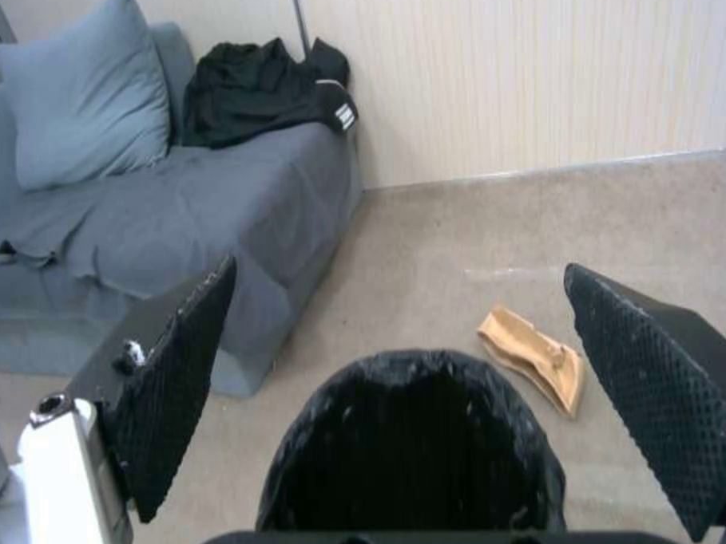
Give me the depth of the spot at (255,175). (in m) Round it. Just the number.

0.85

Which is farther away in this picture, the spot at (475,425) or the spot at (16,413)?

spot at (16,413)

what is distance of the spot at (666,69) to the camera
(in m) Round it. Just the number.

0.98

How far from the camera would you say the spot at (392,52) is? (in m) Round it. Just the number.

1.17

